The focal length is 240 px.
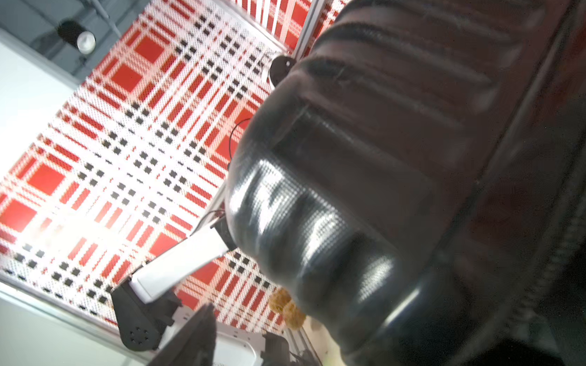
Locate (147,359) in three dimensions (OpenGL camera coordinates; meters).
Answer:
(-0.391, -0.445, -0.633)

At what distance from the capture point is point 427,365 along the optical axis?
0.067 m

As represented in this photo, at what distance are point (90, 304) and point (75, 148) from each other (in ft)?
1.400

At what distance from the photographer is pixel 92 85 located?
75.3cm

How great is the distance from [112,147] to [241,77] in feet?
1.537

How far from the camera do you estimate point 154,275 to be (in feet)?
1.437

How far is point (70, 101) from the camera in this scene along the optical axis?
732 millimetres

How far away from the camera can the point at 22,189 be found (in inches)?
26.56

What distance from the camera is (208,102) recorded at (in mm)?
830

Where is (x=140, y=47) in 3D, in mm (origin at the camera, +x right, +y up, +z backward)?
(-504, 418, -800)

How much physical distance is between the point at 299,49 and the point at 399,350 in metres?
0.906

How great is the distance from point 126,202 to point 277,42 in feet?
2.373

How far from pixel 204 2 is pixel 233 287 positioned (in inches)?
37.66

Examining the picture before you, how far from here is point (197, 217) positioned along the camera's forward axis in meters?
0.785

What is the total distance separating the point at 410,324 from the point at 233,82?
35.75 inches

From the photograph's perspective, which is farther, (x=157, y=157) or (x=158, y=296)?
(x=157, y=157)

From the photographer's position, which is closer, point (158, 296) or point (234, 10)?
point (158, 296)

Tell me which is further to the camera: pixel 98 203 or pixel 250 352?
pixel 98 203

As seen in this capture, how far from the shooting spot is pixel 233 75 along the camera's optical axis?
0.859m

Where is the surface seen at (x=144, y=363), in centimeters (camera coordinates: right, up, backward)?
(-43.0, -48.9, -68.2)

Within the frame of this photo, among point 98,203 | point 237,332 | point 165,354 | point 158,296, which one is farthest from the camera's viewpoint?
point 98,203

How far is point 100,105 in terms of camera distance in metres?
0.753

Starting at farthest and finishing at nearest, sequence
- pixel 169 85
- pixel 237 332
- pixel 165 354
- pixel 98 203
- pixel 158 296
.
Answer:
pixel 169 85, pixel 98 203, pixel 237 332, pixel 158 296, pixel 165 354
